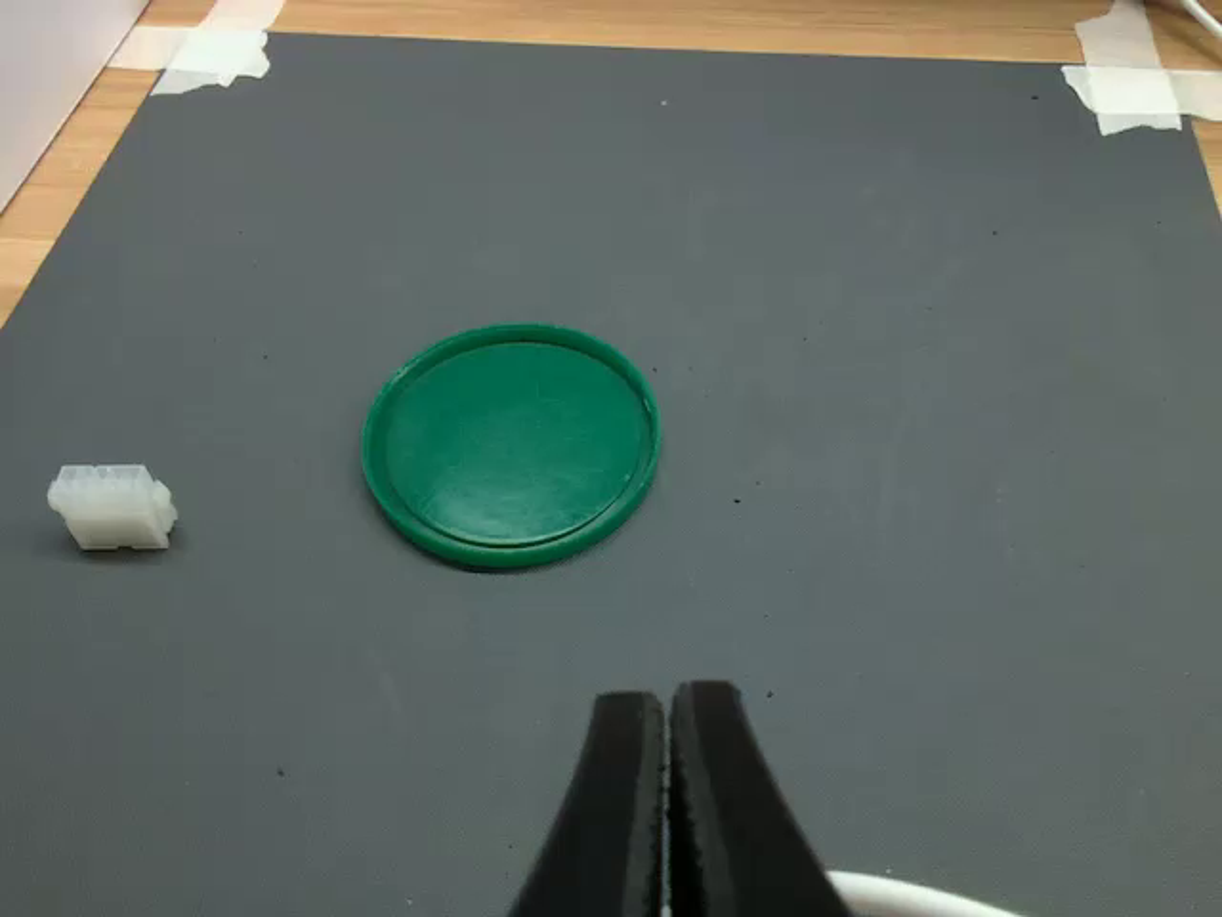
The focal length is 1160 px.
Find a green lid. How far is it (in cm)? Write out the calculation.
Pixel: (514, 444)
Edges: (361, 446), (659, 446)
Apparent size = 659 − 361 = 298 px
Physical size ≈ 8.5 cm
Distance from the camera = focal length × physical size / apparent size = 1160 × 8.5 / 298 = 33.1 cm
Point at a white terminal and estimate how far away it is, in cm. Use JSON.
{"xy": [113, 511], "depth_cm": 30.9}
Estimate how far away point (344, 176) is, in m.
0.419
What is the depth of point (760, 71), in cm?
44.0
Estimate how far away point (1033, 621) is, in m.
0.292
